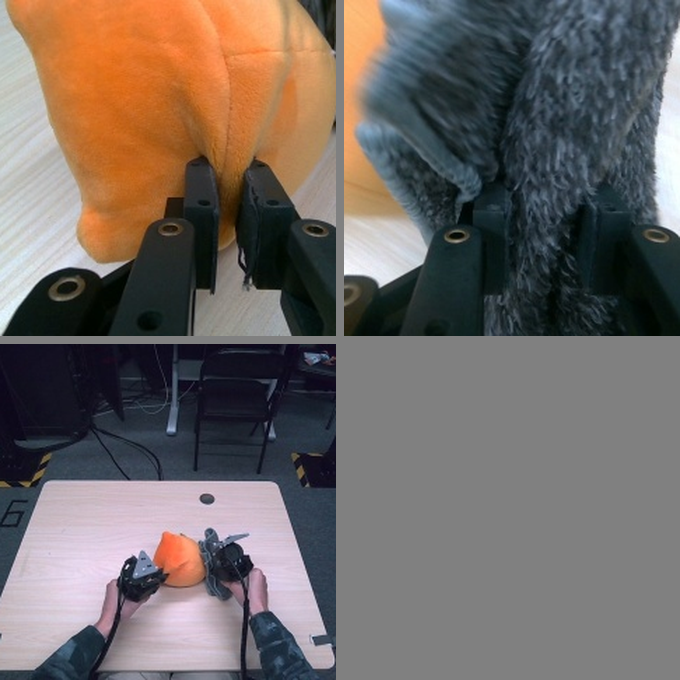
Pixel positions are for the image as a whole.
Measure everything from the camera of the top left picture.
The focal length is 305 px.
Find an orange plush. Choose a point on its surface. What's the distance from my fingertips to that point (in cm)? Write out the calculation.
Where the fingertips would meet: pixel (225, 188), depth ≈ 11.4 cm
Orange plush: pixel (182, 90), depth ≈ 10.3 cm
Forward = object depth - fingertip depth = 10.3 - 11.4 = -1.1 cm
Right of the fingertips ≈ -1.5 cm
Down from the fingertips ≈ -3.4 cm
Distance = √(forward² + right² + down²) = √((-1.1)² + (-1.5)² + (-3.4)²) = 3.9 cm
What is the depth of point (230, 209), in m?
0.10
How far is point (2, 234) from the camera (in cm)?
16.7
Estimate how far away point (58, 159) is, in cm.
19.7
